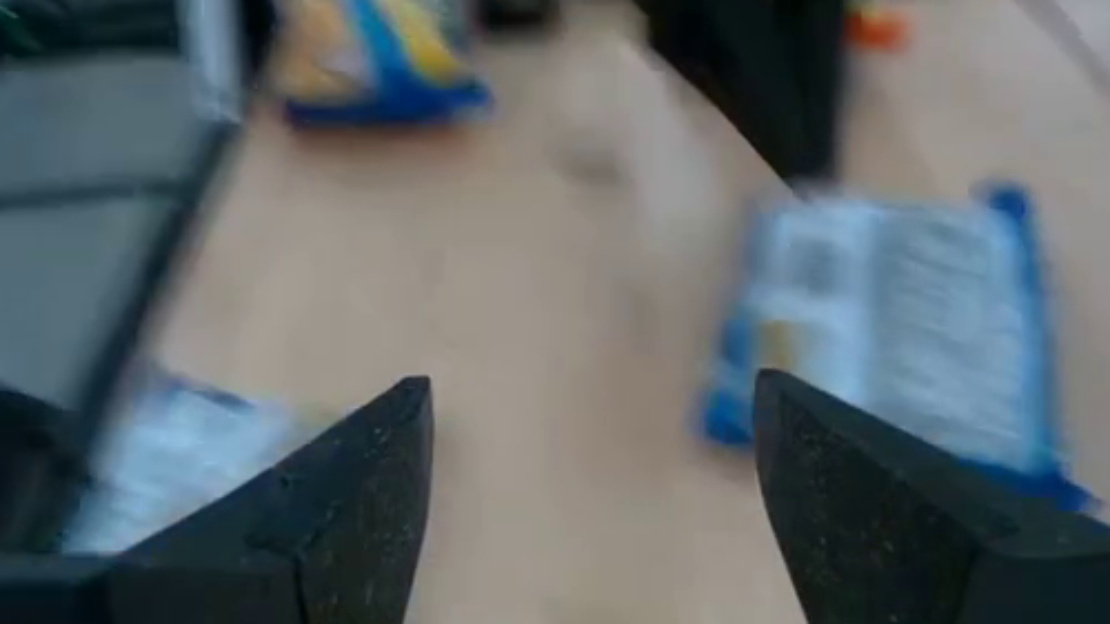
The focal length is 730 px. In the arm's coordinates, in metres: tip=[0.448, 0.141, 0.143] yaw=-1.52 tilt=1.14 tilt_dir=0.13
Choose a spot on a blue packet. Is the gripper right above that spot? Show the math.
Blue packet: pixel (902, 340)
Spot straight below the gripper: below the image
Error right in the image ≈ 0.100 m
Error up in the image ≈ 0.097 m
Image right, in the arm's axes = (cos(yaw), sin(yaw)) = (cos(-1.52), sin(-1.52)) = (0.051, -0.999)
Image up, in the arm's axes = (-sin(yaw), cos(yaw)) = (0.999, 0.051)
Move = error right × image right + error up × image up = 0.100 × (0.051, -0.999) + 0.097 × (0.999, 0.051) = (0.102, -0.095) m
Target = tip + move = (0.448, 0.141) + (0.102, -0.095) = (0.550, 0.046) m
Distance to move = √(0.102² + (-0.095)²) = 0.139 m
Lined up (within 0.02 m)? 0.139 ≥ 0.02, so no
